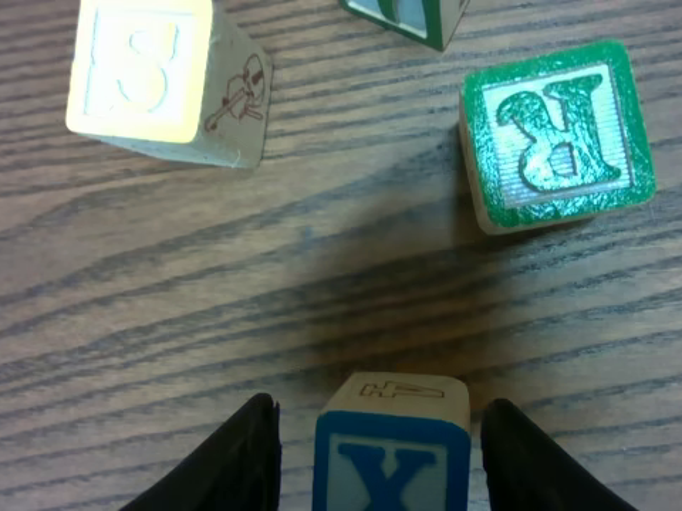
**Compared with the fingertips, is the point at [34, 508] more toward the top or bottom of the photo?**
bottom

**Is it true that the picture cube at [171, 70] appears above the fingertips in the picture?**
yep

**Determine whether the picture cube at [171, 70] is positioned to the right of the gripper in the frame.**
nope

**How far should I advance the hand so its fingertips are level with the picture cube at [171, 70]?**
0.027 metres

